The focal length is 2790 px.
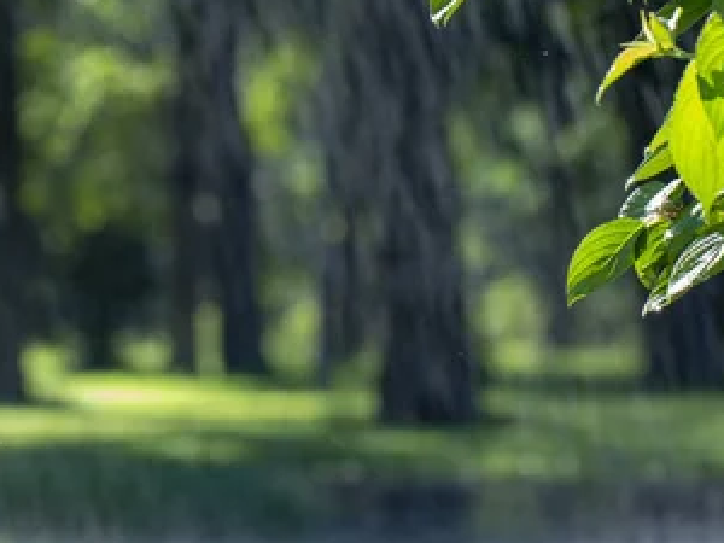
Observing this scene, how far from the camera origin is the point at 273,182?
7018 cm

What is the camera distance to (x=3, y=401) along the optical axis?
27.5 m

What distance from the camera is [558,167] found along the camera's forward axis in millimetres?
23350

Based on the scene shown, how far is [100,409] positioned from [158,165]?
67.4ft

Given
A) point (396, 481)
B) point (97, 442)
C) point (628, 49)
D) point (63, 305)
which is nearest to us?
point (628, 49)

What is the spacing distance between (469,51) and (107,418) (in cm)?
521

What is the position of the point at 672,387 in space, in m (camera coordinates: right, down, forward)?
(3.75, 1.40, 33.97)

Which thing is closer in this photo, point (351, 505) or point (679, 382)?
point (351, 505)

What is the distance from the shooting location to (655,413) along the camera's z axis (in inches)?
1007

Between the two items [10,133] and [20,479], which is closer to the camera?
[20,479]

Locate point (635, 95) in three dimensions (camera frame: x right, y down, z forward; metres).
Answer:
(1.25, -0.81, 12.78)

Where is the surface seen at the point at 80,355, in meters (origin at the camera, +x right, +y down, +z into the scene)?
(-4.26, 1.28, 42.23)

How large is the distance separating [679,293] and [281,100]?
126 feet

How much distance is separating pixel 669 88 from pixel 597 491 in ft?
9.28

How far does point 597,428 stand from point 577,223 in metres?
8.43

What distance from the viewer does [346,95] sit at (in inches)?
840

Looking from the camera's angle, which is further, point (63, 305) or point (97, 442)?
point (63, 305)

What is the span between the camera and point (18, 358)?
27670 mm

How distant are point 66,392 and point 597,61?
642 inches

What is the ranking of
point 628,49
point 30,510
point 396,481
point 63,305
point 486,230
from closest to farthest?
point 628,49 < point 30,510 < point 396,481 < point 63,305 < point 486,230

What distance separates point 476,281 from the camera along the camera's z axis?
6412 cm

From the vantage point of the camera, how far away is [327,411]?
1028 inches

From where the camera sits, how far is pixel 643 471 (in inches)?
641
